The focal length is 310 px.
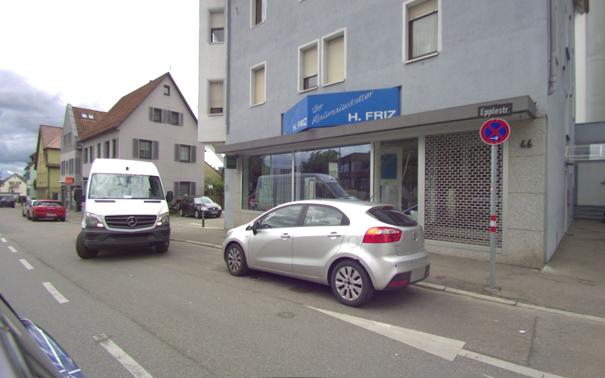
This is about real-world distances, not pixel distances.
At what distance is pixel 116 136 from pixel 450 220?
80.2 feet

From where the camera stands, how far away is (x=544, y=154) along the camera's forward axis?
617 centimetres

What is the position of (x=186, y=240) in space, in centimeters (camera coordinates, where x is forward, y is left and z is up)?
(1112, 396, -181)

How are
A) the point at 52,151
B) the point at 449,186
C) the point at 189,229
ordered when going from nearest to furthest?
1. the point at 449,186
2. the point at 189,229
3. the point at 52,151

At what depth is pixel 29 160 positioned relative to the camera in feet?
202

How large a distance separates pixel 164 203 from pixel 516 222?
9104mm

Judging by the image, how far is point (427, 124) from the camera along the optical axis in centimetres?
700

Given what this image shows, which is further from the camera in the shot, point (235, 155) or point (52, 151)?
point (52, 151)

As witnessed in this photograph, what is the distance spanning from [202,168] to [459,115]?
83.2 ft

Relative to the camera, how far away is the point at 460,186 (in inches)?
284

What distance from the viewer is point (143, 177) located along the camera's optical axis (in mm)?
9007

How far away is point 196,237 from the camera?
11.7 meters

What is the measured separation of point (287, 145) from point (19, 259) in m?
7.46

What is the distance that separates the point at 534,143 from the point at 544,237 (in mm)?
1789

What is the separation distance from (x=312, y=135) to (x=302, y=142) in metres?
0.57

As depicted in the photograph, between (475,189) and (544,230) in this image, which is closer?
(544,230)

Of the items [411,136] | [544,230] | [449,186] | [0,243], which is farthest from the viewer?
[0,243]

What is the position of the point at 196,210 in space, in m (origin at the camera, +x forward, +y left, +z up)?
(21.51, 6.94, -1.53)

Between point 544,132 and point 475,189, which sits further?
point 475,189

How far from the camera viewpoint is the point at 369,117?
334 inches

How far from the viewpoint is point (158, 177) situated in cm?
910

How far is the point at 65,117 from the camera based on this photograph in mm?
36831

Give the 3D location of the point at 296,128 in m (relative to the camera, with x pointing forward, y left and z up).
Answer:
(9.81, 0.05, 1.80)
